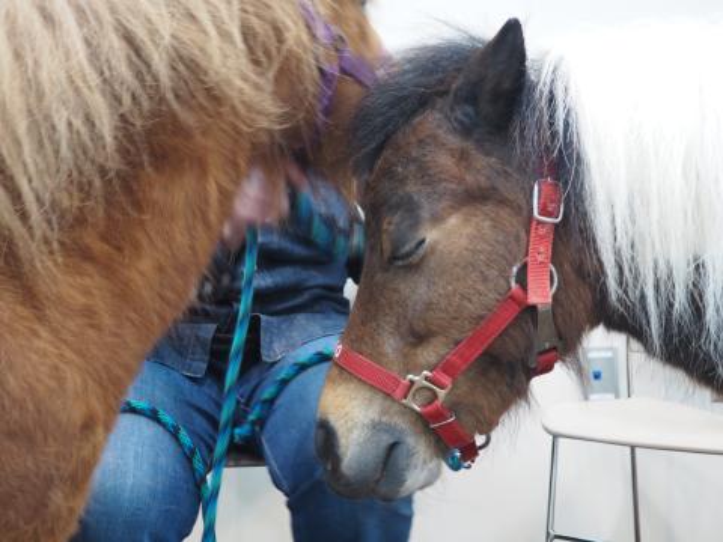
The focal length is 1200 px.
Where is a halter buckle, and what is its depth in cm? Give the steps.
Location: (422, 386)
Edge pixels: (401, 401), (448, 387)
Size in the image = √((448 − 401)² + (401 − 387)²) = 49 px
Real size ≈ 4.4 cm
Distance = focal length × real size / size in the image = 1200 × 4.4 / 49 = 107.8 cm
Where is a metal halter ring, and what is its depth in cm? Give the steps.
Location: (523, 264)
Edge pixels: (511, 273), (558, 279)
Size in the image = √((558 − 511)² + (279 − 273)²) = 47 px
Real size ≈ 4.2 cm
Distance = focal length × real size / size in the image = 1200 × 4.2 / 47 = 107.2 cm
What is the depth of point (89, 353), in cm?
86.6
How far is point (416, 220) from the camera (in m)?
1.078
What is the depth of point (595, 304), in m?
1.106
